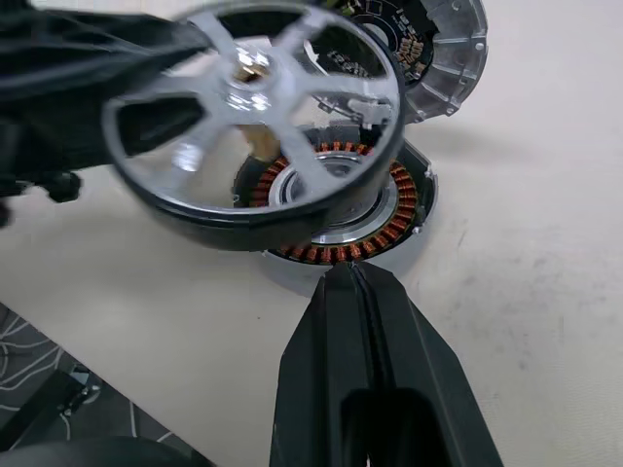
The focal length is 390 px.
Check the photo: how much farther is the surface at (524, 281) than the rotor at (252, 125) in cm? 7.4 cm
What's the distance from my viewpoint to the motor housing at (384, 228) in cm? 16.4 cm
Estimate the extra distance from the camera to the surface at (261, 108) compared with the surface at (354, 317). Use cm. 2.2 cm
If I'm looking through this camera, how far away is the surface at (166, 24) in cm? 9.9 cm
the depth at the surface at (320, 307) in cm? 7.5 cm
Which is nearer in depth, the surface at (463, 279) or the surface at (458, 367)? The surface at (458, 367)
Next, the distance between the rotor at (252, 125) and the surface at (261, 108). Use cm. 0.5 cm
